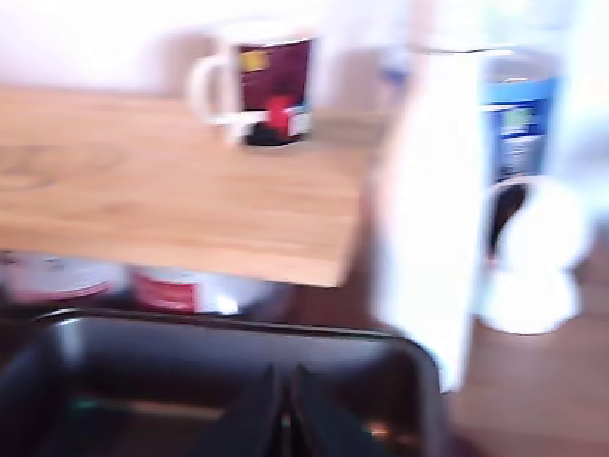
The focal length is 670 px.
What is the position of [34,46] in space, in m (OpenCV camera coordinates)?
(-0.302, -0.204, 0.747)

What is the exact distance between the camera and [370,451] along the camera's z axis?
9.5 cm

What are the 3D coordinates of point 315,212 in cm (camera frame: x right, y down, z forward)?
(0.7, -1.0, 42.5)

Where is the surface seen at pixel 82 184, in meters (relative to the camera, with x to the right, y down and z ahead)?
(-0.155, -0.031, 0.464)

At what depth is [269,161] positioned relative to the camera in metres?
0.502

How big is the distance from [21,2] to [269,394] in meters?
0.735

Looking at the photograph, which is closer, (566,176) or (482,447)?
(482,447)

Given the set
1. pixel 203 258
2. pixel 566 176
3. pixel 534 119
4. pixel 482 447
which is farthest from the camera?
pixel 566 176

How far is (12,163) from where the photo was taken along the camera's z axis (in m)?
0.497

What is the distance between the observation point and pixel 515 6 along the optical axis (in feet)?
2.044

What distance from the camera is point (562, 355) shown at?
53.0 centimetres

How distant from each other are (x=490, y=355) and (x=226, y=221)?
244mm

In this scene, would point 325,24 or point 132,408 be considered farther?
point 325,24

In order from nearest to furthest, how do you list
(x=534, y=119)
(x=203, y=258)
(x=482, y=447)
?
(x=203, y=258)
(x=482, y=447)
(x=534, y=119)

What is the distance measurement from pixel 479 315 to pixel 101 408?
30.8 cm

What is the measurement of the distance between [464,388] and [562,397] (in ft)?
0.221

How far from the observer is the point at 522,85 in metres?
0.587

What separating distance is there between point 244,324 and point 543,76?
0.371m

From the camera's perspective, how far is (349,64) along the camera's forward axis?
677mm

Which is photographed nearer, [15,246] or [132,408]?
[15,246]

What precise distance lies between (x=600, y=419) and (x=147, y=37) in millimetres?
554

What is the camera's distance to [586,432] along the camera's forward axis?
45.5 cm

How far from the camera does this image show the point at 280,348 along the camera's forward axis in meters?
0.438
